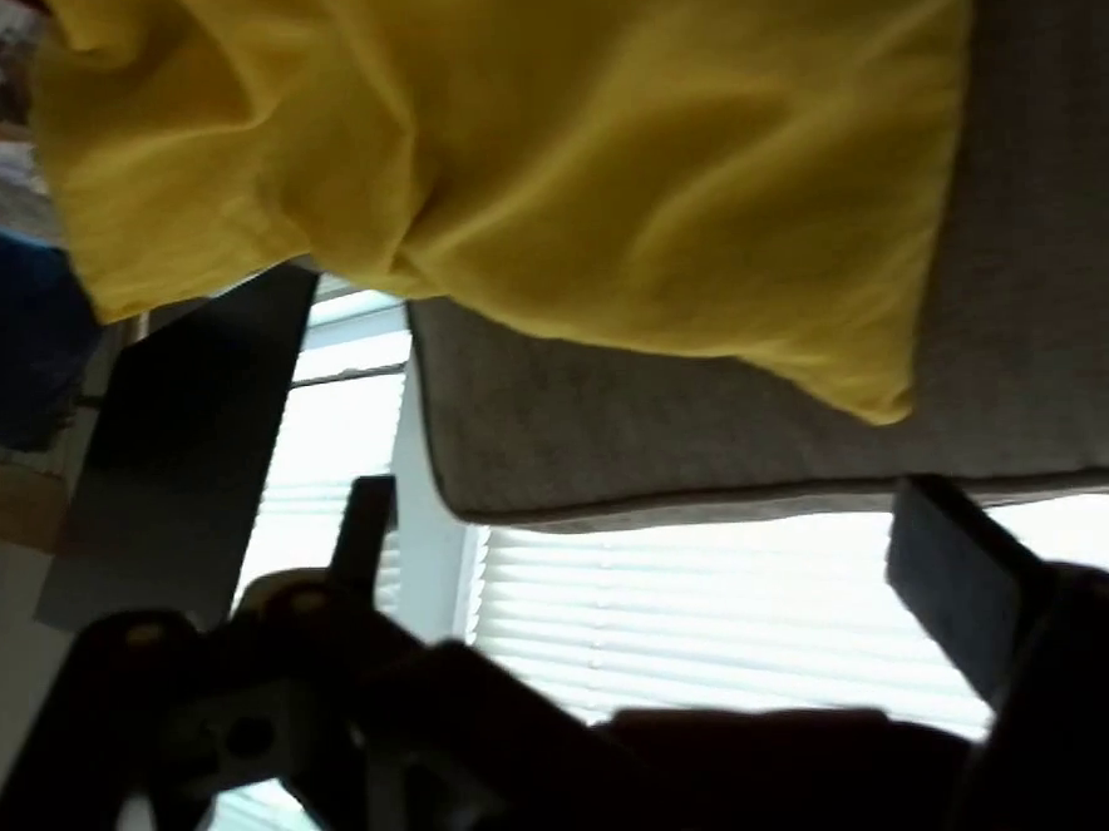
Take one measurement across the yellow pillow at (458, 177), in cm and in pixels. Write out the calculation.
Physical span: about 34.7 cm
Edge pixels: (43, 177), (951, 177)
Apparent span = 951 - 43 = 908 px
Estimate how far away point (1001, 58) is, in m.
0.298
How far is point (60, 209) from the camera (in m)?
0.405
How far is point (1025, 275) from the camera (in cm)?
31.4
